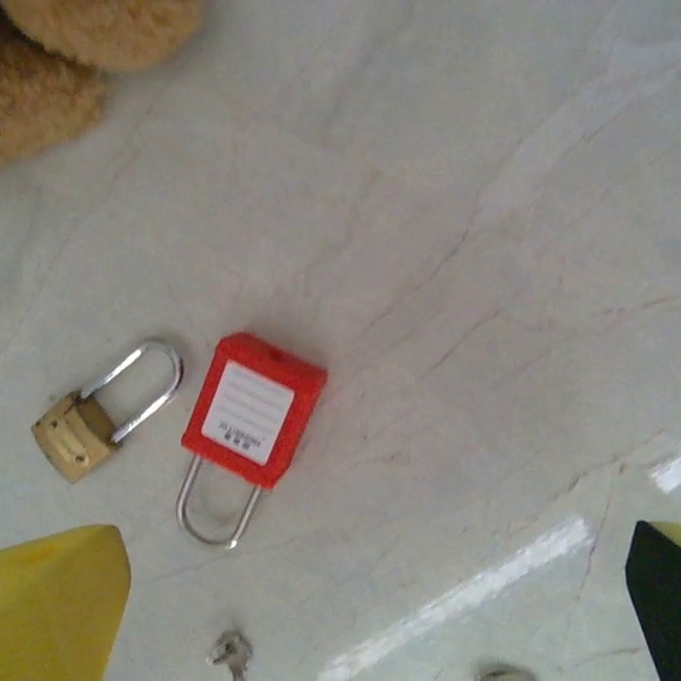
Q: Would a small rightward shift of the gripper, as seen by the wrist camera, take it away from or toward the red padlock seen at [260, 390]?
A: away from
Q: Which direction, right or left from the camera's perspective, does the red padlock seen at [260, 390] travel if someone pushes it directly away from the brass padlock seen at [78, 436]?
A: right
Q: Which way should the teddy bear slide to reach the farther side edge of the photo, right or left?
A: right
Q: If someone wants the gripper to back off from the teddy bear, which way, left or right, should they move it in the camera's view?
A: right
